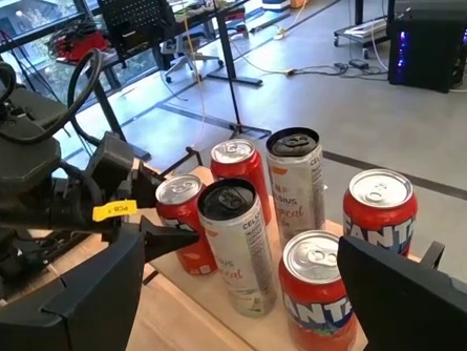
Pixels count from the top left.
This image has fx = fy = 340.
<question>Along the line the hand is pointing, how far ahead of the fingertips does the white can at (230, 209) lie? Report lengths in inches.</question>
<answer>6.8</answer>
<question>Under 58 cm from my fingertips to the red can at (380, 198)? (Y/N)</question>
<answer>Y</answer>
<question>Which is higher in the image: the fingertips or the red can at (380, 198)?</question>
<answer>the red can at (380, 198)</answer>
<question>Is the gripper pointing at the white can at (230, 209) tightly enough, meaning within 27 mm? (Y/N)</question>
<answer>N</answer>
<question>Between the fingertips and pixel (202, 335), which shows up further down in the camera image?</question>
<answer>pixel (202, 335)</answer>
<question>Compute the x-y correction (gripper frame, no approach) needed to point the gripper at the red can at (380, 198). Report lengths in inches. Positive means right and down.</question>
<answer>5.4, 2.4</answer>
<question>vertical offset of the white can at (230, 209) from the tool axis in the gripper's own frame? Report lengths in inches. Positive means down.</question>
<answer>2.5</answer>
